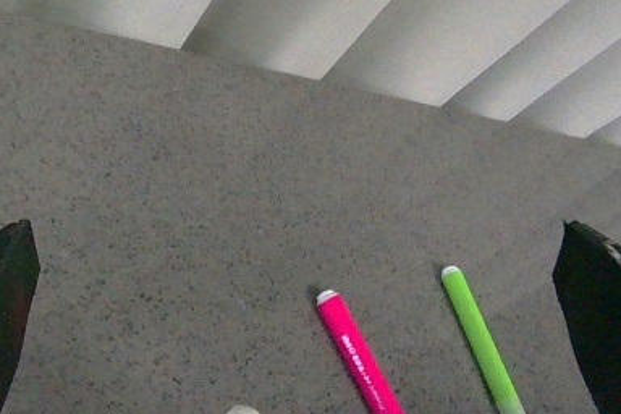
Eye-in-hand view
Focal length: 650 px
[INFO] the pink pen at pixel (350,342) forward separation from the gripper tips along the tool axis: 187 mm
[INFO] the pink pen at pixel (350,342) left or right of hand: Right
